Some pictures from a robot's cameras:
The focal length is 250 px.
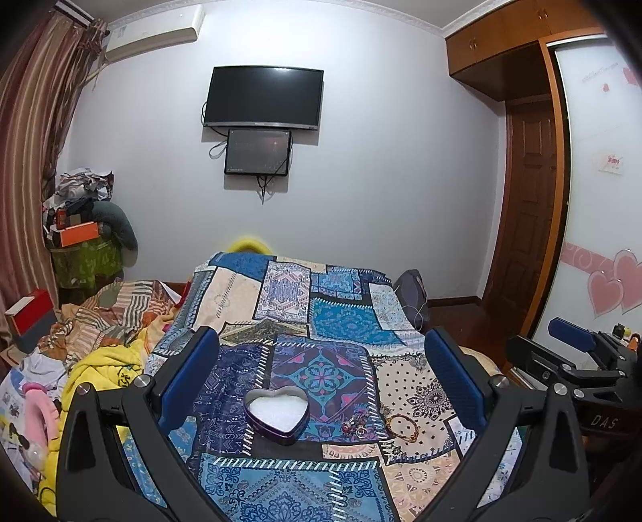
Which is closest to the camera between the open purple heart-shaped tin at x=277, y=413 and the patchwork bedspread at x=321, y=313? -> the open purple heart-shaped tin
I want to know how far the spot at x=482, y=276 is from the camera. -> 79.2 inches
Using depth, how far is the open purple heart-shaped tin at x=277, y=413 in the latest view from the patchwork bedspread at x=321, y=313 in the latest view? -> 18.8 inches
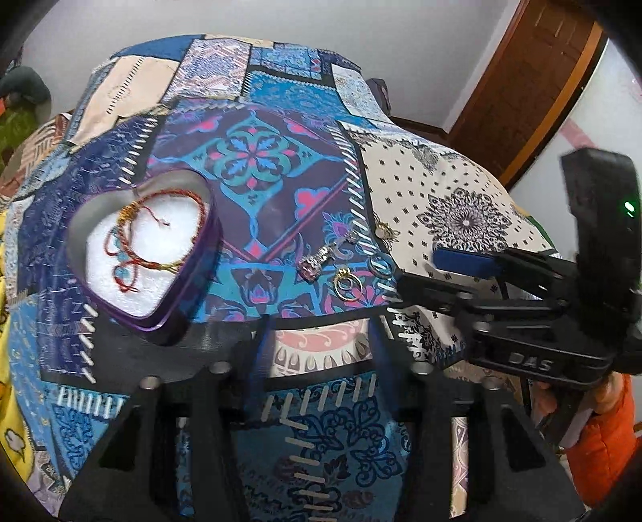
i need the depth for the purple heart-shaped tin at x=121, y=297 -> 3.3 inches
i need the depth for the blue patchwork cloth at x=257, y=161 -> 7.3 inches
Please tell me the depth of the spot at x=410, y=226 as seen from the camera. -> 8.8 inches
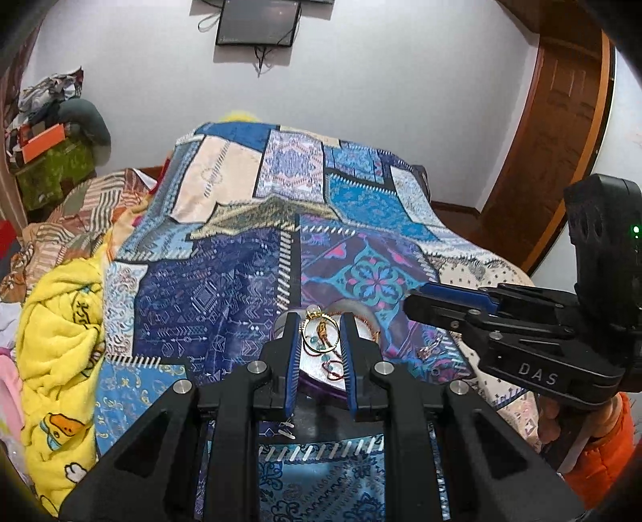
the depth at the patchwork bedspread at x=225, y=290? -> 9.3 inches
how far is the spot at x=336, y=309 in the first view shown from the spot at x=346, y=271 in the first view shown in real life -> 8.6 inches
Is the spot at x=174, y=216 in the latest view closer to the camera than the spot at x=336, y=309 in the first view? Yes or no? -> yes
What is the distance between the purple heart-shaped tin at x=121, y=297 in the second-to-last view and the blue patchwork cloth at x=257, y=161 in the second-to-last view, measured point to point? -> 5.7 inches
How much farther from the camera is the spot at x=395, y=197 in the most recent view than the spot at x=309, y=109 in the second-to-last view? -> 10.6 inches
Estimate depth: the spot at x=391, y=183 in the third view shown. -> 27.7 inches
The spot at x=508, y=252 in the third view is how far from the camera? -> 63.5 inches
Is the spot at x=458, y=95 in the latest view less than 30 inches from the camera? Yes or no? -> no
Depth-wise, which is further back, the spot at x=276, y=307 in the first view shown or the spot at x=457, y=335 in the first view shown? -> the spot at x=457, y=335 in the first view shown
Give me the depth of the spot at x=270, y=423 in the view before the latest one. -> 3.7 inches
